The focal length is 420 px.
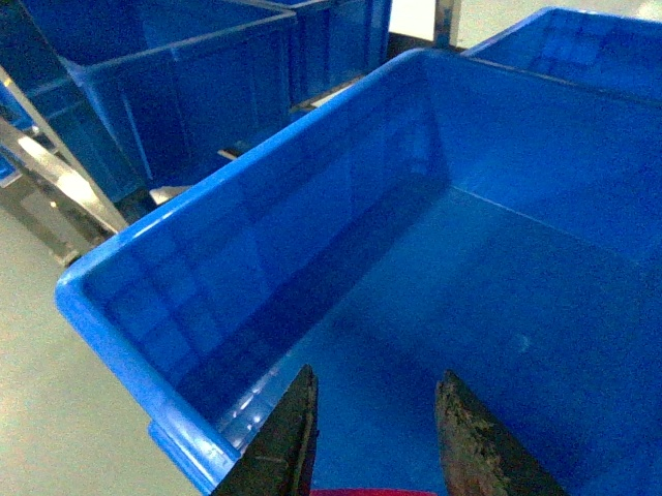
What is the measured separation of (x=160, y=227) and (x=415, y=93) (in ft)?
1.041

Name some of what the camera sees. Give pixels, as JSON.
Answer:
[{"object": "red block", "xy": [414, 495]}]

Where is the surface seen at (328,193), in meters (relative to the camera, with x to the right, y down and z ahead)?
(-0.007, -0.069, 0.414)

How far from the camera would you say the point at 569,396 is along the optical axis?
0.347m

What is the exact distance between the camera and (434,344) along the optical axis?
0.385 meters

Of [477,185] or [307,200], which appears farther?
[477,185]

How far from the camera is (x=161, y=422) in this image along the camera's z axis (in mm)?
184

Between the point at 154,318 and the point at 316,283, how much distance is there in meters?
0.173

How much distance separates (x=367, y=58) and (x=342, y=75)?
0.078 m

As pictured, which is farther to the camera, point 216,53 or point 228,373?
point 216,53

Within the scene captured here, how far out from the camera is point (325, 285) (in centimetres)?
42.7

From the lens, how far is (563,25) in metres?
0.685

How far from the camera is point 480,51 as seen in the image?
1.829 ft

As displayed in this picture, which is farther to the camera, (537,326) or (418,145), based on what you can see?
(418,145)

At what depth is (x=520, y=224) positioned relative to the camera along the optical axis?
47.0cm

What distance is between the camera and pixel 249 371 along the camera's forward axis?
14.52 inches

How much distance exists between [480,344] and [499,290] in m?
0.067

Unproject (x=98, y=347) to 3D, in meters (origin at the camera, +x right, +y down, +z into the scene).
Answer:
(-0.122, 0.044, 0.214)
